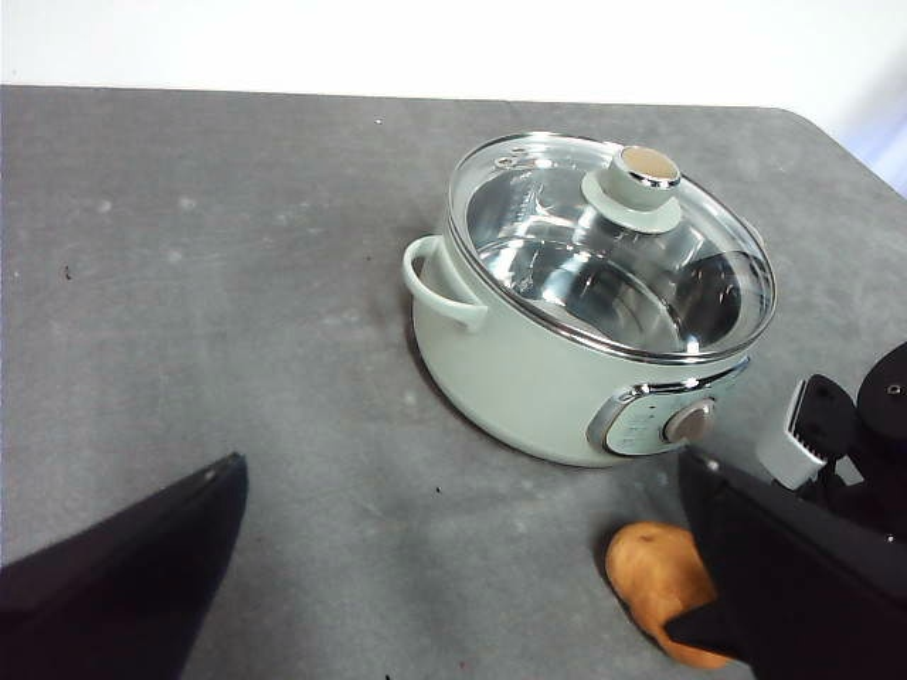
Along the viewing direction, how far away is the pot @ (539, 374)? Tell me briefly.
Maybe 15.6 in.
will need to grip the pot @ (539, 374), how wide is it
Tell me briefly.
About 8.3 in across.
